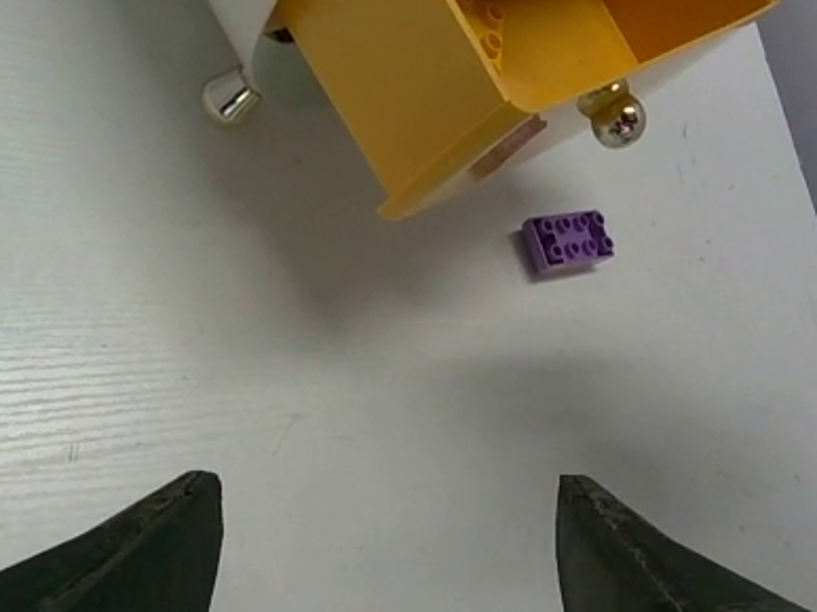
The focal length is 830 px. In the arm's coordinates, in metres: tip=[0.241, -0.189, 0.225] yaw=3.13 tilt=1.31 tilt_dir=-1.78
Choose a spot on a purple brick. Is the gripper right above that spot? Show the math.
Purple brick: at (564, 241)
Where the gripper would land: (72, 604)
Error right in the image ≈ 0.244 m
Error up in the image ≈ 0.227 m
Image right, in the arm's axes = (cos(yaw), sin(yaw)) = (cos(3.13), sin(3.13)) = (-1.000, 0.012)
Image up, in the arm's axes = (-sin(yaw), cos(yaw)) = (-0.012, -1.000)
Move = error right * image right + error up * image up = 0.244 * (-1.000, 0.012) + 0.227 * (-0.012, -1.000) = (-0.247, -0.224) m
Goal = tip + move = (0.241, -0.189) + (-0.247, -0.224) = (-0.006, -0.413) m
Distance to move = sqrt((-0.247)^2 + (-0.224)^2) = 0.333 m
Lined up (within 0.02 m)? 0.333 >= 0.02, so no
